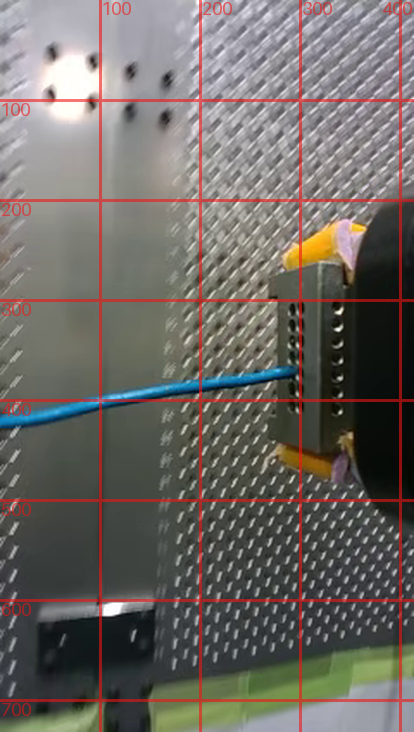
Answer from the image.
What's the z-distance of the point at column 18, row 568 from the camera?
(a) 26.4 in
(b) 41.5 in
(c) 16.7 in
c

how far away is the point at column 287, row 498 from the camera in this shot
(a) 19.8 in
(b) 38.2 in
a

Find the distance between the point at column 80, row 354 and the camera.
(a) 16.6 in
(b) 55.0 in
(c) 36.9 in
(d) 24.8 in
a

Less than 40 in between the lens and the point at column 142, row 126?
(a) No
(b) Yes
b

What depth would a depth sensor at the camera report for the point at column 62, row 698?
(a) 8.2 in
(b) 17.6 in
b

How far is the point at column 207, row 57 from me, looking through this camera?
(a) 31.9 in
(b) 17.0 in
b

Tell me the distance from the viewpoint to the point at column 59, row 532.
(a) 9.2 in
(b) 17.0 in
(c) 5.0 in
b

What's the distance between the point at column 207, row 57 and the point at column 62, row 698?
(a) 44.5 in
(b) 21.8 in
b

